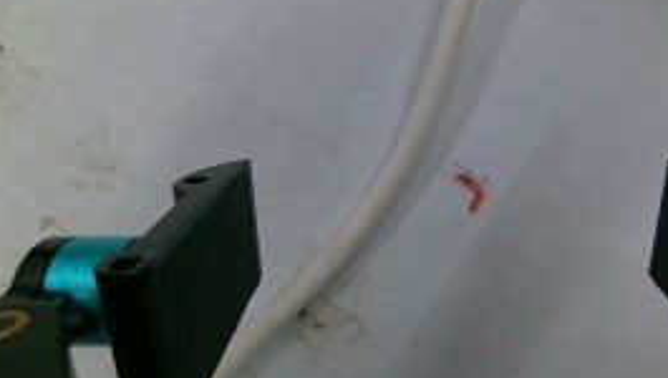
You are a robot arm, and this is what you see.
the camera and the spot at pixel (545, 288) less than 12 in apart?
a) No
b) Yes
b

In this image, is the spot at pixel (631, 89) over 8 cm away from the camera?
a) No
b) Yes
b

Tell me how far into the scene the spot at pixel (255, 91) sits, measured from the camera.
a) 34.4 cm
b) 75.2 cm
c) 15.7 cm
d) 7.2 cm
c

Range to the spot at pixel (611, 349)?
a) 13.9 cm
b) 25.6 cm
a

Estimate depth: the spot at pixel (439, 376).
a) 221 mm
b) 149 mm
b

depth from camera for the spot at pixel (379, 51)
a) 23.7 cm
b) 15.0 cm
b

